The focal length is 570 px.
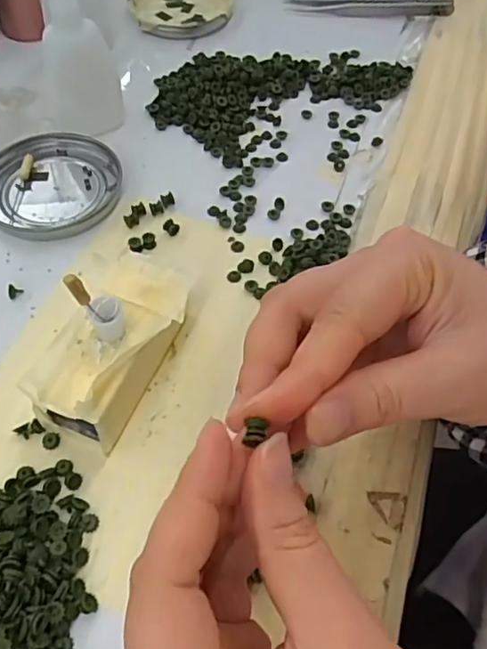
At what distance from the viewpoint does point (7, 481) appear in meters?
0.238

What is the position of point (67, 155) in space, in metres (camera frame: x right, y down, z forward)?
(-0.109, -0.105, 0.351)

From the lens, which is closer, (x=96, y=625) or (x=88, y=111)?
(x=96, y=625)

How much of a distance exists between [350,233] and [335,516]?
0.155 metres

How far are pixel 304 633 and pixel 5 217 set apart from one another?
265 mm

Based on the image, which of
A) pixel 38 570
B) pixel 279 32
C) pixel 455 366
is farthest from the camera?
pixel 279 32

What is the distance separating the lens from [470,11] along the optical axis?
0.442 meters

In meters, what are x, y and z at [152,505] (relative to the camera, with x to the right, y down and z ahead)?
(-0.037, 0.074, 0.238)

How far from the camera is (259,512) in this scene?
15.6 cm

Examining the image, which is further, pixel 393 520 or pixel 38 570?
pixel 393 520

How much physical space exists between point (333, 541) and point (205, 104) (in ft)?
0.893

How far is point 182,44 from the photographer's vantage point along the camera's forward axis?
42.1cm

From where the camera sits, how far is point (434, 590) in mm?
332

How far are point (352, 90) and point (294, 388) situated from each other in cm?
29.0

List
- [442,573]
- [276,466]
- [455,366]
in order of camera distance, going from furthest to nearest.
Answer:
[442,573] > [455,366] > [276,466]

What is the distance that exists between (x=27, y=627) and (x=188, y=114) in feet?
0.962

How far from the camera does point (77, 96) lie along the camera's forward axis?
1.126 ft

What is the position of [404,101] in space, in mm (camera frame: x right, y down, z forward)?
(109, -151, 382)

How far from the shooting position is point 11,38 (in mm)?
421

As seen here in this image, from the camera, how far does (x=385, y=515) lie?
0.236 metres

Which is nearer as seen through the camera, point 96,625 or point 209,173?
point 96,625

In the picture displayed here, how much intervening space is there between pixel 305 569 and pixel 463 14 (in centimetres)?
44.9

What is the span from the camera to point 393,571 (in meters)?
0.225
